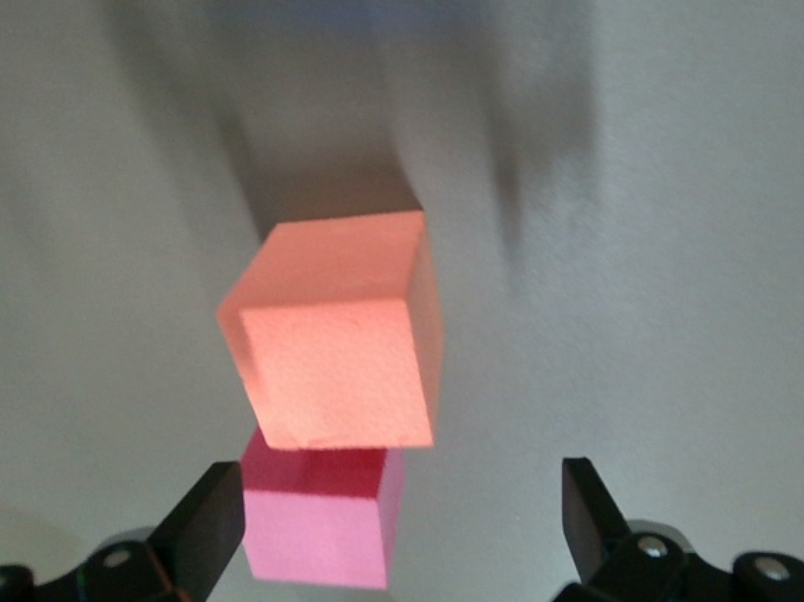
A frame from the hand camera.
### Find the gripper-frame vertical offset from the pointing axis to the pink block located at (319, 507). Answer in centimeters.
It's 3.6 cm down.

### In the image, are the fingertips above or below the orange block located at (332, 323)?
The fingertips appear below the orange block located at (332, 323) in the image.

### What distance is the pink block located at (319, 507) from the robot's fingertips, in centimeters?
Around 6.3 cm, I'd say.

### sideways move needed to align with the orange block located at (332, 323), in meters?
I'd say 0.021 m left.

